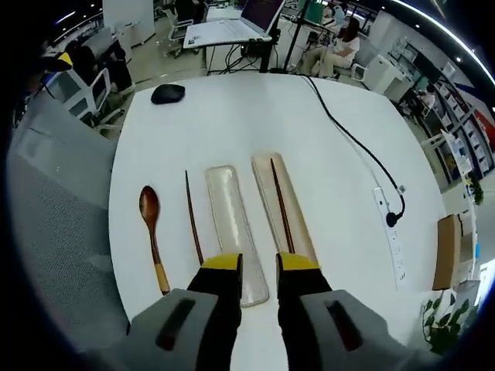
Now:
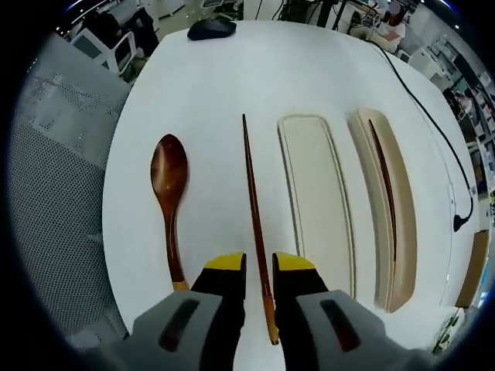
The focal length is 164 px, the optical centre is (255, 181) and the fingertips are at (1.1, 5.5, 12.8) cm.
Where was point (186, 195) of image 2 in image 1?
[159, 219]
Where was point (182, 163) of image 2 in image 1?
[155, 201]
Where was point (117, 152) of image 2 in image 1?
[114, 196]
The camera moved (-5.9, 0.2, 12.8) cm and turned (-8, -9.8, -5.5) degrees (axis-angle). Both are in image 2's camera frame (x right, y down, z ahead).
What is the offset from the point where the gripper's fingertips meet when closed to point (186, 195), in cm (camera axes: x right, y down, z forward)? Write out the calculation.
Match in image 1: (159, 219)
Lens distortion: too large to triangulate
Estimated depth ≈ 13.8 cm
Right of the camera ≈ -6.3 cm
Down from the camera ≈ 1.3 cm
Offset = (right, down, depth) − fingertips = (-6.3, 1.3, 13.8) − (1.1, 5.5, 12.8) = (-7.4, -4.2, 1.0) cm
Between the fingers? no
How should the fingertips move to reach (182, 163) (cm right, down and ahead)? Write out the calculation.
Match in image 1: (155, 201)
Lens distortion: too large to triangulate
Estimated depth ≈ 13.4 cm
Right of the camera ≈ -6.5 cm
Down from the camera ≈ -1.6 cm
Offset = (right, down, depth) − fingertips = (-6.5, -1.6, 13.4) − (1.1, 5.5, 12.8) = (-7.6, -7.1, 0.6) cm
Between the fingers? no
